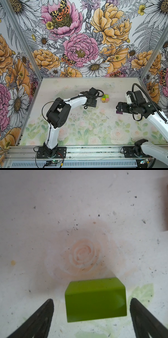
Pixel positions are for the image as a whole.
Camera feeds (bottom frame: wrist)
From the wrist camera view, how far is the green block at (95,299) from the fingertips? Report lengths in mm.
around 7 mm
